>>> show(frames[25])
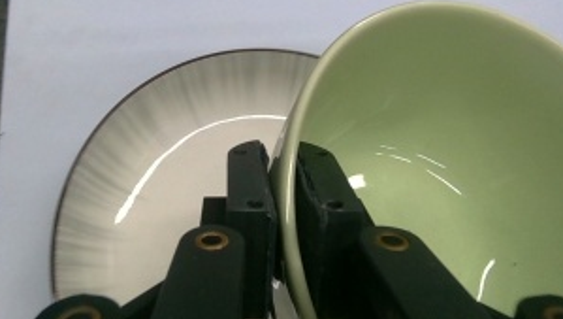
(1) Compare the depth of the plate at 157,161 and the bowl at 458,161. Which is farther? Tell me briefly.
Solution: Farther: the plate
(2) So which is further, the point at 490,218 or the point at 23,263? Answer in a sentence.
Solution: I'd go with the point at 23,263.
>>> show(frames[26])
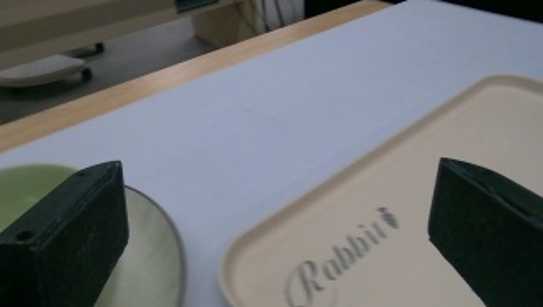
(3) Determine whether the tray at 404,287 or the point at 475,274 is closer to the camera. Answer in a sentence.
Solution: The point at 475,274 is closer to the camera.
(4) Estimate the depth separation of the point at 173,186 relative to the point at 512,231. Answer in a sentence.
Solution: The point at 173,186 is farther by 209 millimeters.
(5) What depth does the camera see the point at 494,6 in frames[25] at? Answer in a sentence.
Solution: The point at 494,6 in frames[25] sits about 309 millimeters away.
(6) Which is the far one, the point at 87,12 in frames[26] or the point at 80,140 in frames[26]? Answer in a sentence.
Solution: It's the point at 87,12 in frames[26].
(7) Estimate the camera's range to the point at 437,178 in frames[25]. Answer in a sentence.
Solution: The point at 437,178 in frames[25] sits about 152 millimeters away.
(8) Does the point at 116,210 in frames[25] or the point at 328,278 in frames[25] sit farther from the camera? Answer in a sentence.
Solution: That would be the point at 116,210 in frames[25].
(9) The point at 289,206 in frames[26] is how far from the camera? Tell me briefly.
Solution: 252 millimeters from the camera.
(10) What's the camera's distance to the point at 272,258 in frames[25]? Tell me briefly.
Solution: Estimated at 77 millimeters.
